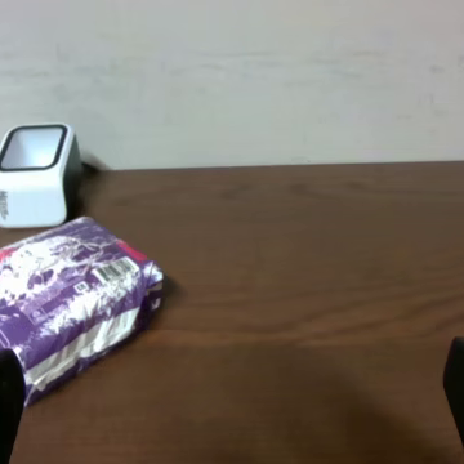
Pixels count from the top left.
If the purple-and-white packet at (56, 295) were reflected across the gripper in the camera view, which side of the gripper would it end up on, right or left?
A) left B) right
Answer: B
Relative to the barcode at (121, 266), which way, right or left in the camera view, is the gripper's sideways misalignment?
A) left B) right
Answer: B
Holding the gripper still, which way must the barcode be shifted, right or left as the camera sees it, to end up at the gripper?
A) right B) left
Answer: A
